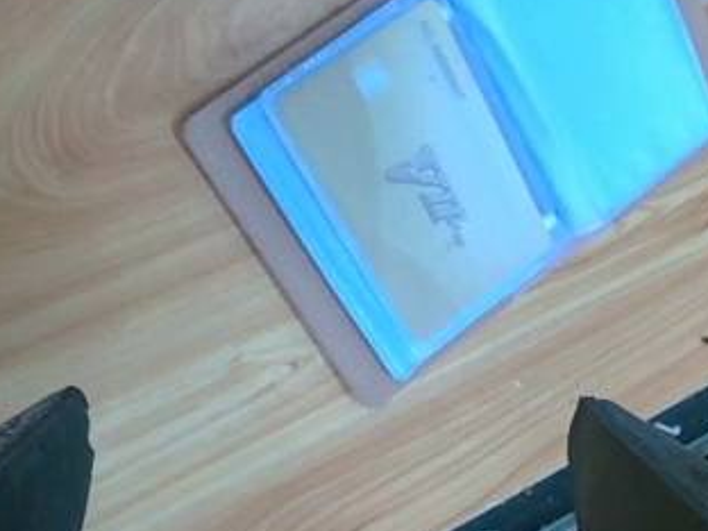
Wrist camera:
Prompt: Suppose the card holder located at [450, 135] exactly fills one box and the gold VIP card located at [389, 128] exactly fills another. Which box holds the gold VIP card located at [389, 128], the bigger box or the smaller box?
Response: the smaller box

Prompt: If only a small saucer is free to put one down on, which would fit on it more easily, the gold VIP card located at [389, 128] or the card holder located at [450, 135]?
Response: the gold VIP card

